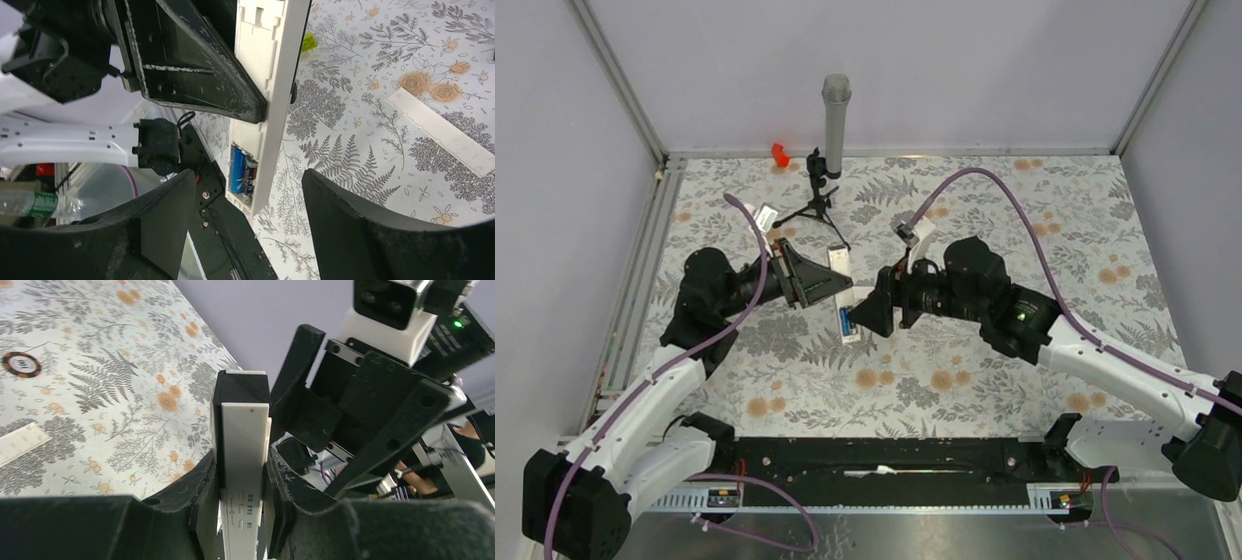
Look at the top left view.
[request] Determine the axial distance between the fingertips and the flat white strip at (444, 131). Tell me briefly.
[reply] Estimated 13.7 centimetres.
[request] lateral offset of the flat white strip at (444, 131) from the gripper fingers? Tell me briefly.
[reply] About 25.2 centimetres to the right, I think.
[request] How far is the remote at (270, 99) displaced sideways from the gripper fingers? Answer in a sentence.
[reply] It's 1.1 centimetres to the right.
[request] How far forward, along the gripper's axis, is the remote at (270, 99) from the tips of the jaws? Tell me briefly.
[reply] About 1.9 centimetres along the axis.
